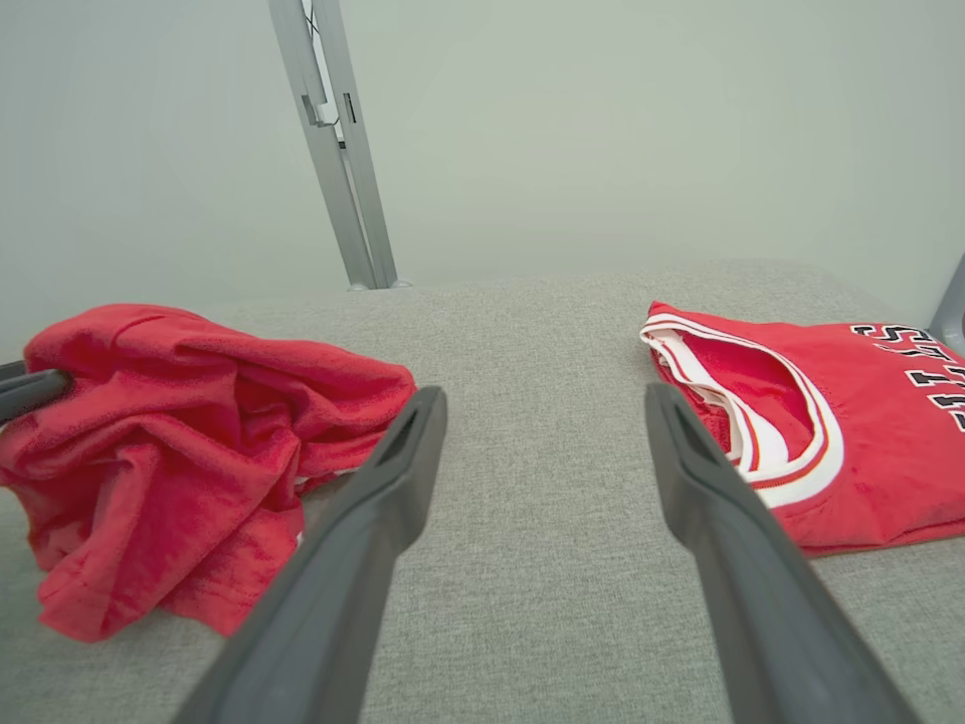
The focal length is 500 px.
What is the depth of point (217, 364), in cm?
19.8
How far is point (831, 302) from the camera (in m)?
0.42
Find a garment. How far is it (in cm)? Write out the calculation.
Pixel: (211, 418)
Edges: (159, 605), (224, 327)
Size in pixels = √((224 - 159)² + (605 - 327)²) = 285 px
Physical size ≈ 11.4 cm
Depth = focal length × physical size / size in pixels = 500 × 11.4 / 285 = 20.0 cm
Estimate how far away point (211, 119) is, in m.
0.62
